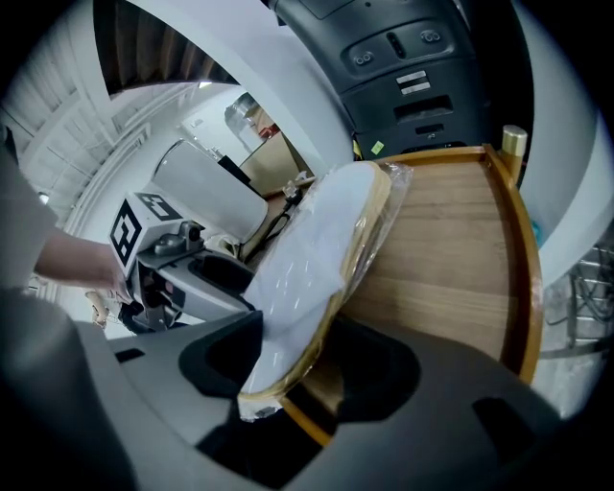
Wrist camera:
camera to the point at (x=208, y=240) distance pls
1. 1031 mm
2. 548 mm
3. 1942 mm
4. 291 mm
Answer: 4. 291 mm
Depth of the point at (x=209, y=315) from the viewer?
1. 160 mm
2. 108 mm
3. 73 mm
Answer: 2. 108 mm
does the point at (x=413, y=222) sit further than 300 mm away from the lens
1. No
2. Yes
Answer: 1. No
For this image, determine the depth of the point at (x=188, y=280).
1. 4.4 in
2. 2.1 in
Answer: 1. 4.4 in
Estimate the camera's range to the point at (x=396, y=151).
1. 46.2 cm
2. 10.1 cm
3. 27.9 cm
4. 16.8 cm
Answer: 1. 46.2 cm
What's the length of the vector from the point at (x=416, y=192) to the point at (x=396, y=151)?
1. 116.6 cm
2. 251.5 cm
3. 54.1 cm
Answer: 3. 54.1 cm
